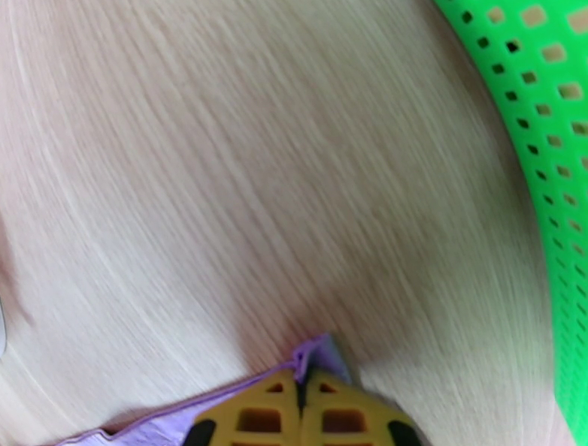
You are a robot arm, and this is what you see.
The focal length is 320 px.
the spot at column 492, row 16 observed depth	4.9 centimetres
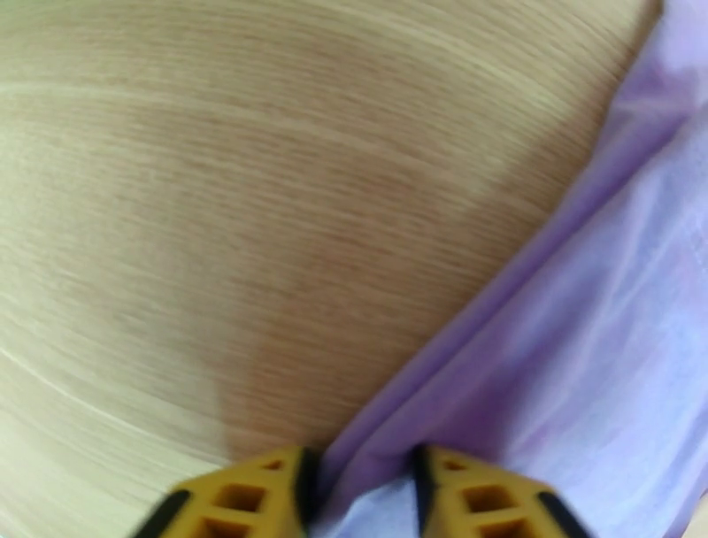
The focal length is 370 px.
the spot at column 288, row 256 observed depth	7.7 centimetres
